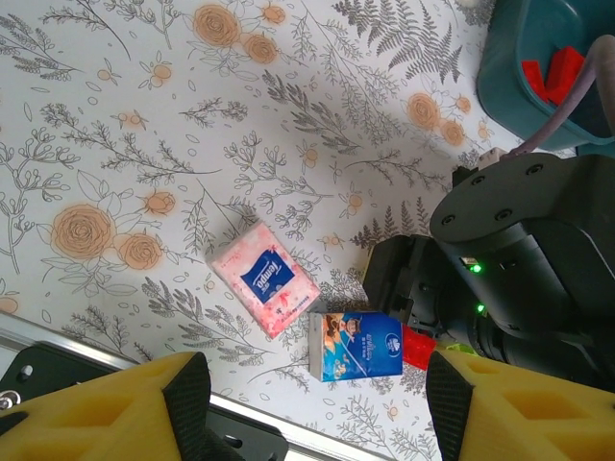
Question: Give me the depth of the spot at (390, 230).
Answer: I'd say 0.36 m.

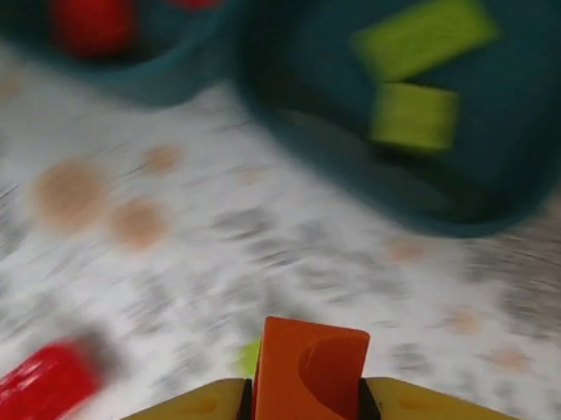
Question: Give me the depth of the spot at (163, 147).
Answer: I'd say 0.28 m.

